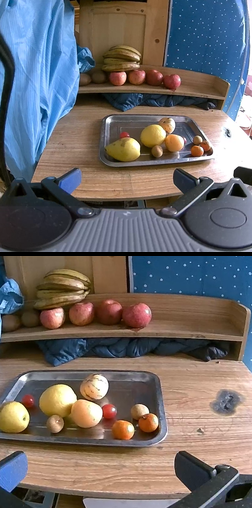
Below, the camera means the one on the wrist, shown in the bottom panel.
Pixel (5, 465) is how far from the camera? A rough figure will do.
=> 89 mm.
camera to the back shelf at (190, 331) distance pls
A rough figure will do.
=> 526 mm.
Ranking the metal tray at (155, 383) and the orange fruit at (87, 413) by distance from the camera, which comes out farther?
=> The metal tray.
From the camera's point of view, is pixel (36, 437) or the striped melon at (94, 386) farther away?
=> The striped melon at (94, 386).
Need depth of pixel (35, 402) from the camera. A rough figure will do.
=> 409 mm.
am i right that pixel (195, 287) is further from camera than the yellow pear at (10, 417)
Yes or no?
=> Yes.
distance from camera to the lemon at (57, 400)? A rough figure will do.
=> 343 mm.
